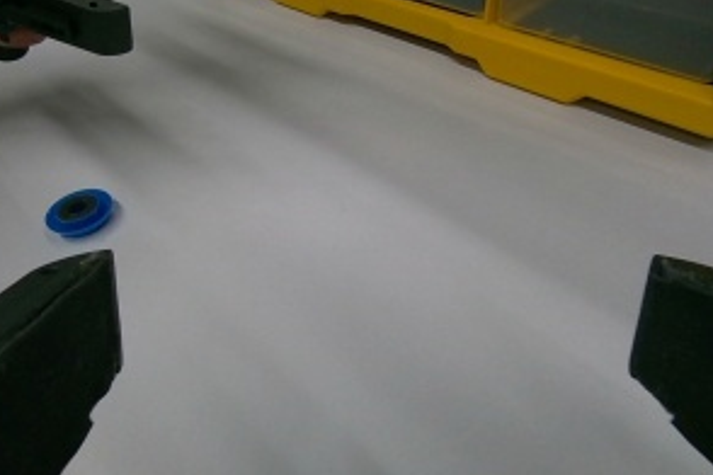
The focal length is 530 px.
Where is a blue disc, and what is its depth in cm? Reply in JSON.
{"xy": [78, 216], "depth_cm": 23.1}
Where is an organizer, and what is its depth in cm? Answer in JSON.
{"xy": [660, 27], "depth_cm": 23.7}
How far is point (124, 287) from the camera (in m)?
0.21
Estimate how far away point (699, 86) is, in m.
0.23
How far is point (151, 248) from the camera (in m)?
0.22
